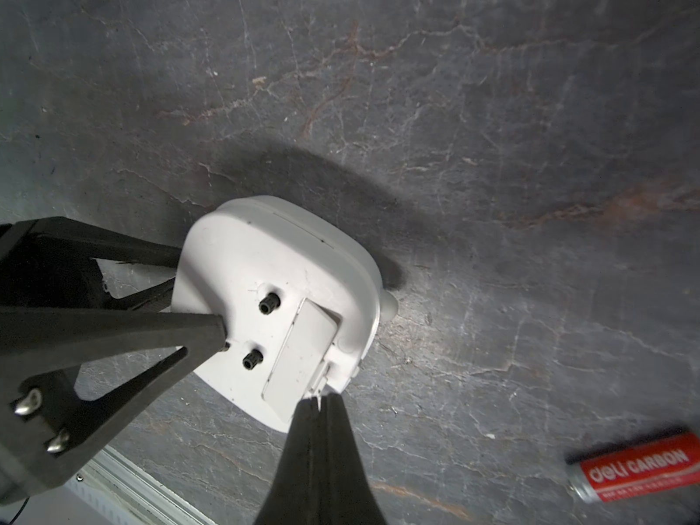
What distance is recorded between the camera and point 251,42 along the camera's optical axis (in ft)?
0.42

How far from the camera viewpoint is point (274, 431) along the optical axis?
0.20m

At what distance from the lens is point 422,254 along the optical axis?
13.9 cm

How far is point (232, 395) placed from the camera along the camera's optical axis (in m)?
0.14

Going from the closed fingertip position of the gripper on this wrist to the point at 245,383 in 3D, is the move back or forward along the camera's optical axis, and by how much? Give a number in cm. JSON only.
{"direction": "forward", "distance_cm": 3.9}

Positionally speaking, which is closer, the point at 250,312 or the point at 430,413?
the point at 250,312

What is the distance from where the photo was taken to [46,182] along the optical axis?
0.609 feet

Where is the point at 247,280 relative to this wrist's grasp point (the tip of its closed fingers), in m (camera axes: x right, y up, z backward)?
(-0.034, 0.041, -0.024)

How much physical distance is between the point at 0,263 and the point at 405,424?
0.20 meters

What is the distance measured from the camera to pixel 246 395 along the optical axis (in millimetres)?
138

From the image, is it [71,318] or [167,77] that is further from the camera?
[167,77]

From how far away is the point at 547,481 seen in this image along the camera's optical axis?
161 mm

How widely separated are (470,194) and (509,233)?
0.071 feet

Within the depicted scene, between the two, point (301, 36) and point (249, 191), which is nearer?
point (301, 36)

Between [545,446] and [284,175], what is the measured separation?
176mm

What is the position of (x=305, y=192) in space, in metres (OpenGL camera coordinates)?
(-0.023, 0.032, -0.143)

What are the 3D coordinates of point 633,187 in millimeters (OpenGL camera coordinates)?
(99, 25, -114)

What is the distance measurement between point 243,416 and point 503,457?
159mm

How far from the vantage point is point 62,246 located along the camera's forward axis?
125mm

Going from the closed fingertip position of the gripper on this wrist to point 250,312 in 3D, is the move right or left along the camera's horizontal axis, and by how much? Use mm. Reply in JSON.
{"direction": "left", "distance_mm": 33}

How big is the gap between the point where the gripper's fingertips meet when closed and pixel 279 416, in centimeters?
4.8

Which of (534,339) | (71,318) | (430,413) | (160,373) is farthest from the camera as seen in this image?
(430,413)

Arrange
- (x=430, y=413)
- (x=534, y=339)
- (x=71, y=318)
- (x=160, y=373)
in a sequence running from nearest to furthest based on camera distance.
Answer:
1. (x=71, y=318)
2. (x=160, y=373)
3. (x=534, y=339)
4. (x=430, y=413)

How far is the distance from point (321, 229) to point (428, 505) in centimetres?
17.1

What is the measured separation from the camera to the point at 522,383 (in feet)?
0.48

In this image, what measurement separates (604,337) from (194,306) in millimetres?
175

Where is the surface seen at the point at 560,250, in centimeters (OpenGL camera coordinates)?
(8.2, 0.5, -12.6)
